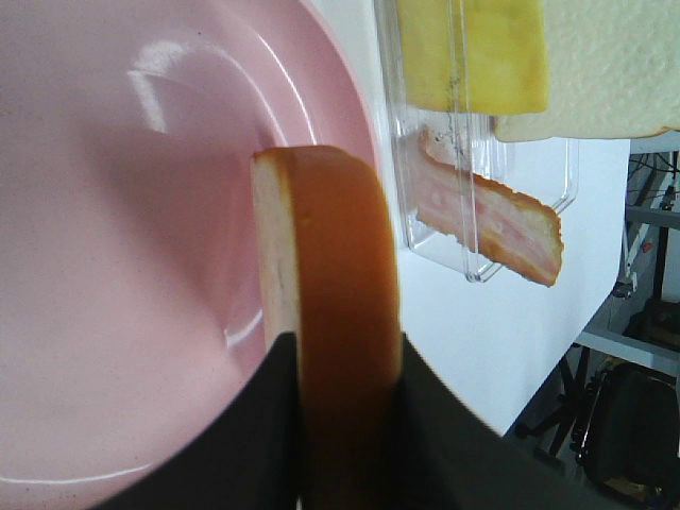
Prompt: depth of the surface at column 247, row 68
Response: That's 8.0 inches.

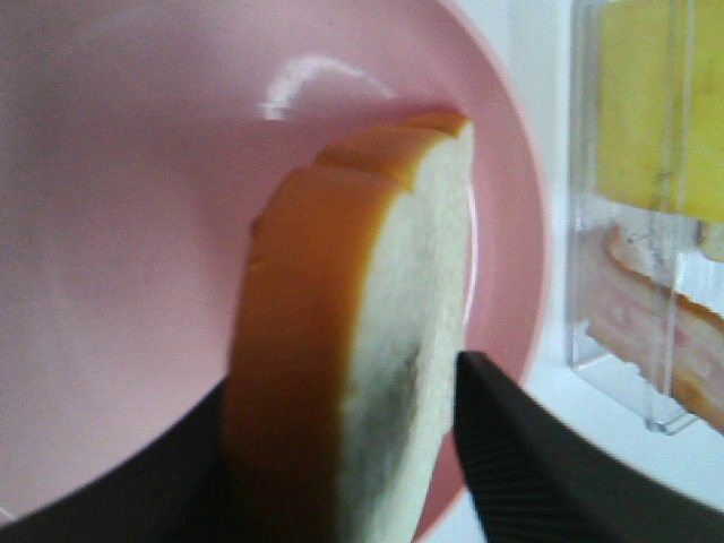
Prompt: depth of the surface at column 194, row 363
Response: That's 6.7 inches.

